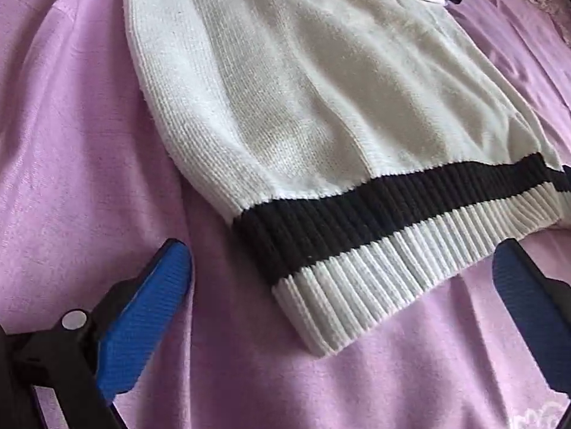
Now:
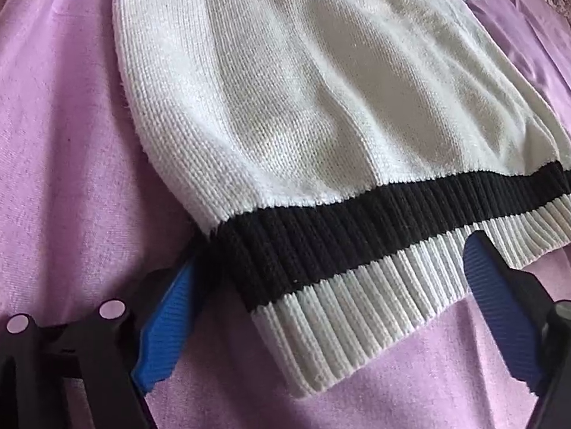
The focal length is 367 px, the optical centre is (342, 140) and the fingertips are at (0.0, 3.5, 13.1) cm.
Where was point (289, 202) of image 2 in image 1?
[296, 196]
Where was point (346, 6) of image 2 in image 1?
[332, 23]
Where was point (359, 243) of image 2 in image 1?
[359, 227]
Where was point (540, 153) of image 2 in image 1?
[522, 145]
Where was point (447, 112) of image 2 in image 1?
[430, 111]
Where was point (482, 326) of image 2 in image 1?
[478, 297]
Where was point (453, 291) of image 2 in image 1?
[446, 267]
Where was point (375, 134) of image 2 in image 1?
[366, 135]
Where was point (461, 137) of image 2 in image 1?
[445, 133]
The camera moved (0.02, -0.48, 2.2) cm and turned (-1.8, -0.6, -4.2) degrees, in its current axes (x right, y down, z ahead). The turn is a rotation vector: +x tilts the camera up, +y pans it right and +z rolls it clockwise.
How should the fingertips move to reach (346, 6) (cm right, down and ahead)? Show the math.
Match in image 1: (332, 23)
Lens distortion: small
With the camera's turn undone = (332, 23) rotated by (1.8, 0.6, 4.2) degrees = (345, 10)
Disparity in y = 10 - 6 = 4 px, too small to triangulate
Depth by eye: about 19.8 cm
Right of the camera: about 0.2 cm
Down from the camera: about -7.6 cm
Offset = (right, down, depth) - fingertips = (0.2, -7.6, 19.8) - (0.0, 3.5, 13.1) = (0.2, -11.1, 6.7) cm
Would the fingertips close on that exact spot? no
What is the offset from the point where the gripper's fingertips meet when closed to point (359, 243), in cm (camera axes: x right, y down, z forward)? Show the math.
Match in image 1: (359, 227)
Lens distortion: small
With the camera's turn undone = (359, 227) rotated by (1.8, 0.6, 4.2) degrees = (357, 216)
Disparity in y = 216 - 243 = -27 px
Pixels from centre = 216 - 140 = 76 px
Depth = (focal length * move down - pixels from centre * move ahead) / disparity = (367 * (-0.48) - 76 * 2.2) / (-27) = (-176.16 - 167.2) / (-27) = -343.36 / (-27) = 12.7 cm
Right of the camera = (x - centre x) * depth / focal length = (359 - 342) * 12.7 / 367 = 0.6 cm
Down from the camera = (y - centre y) * depth / focal length = (243 - 140) * 12.7 / 367 = 3.6 cm
Offset = (right, down, depth) - fingertips = (0.6, 3.6, 12.7) - (0.0, 3.5, 13.1) = (0.6, 0.1, -0.4) cm
Would the fingertips close on that exact spot? yes
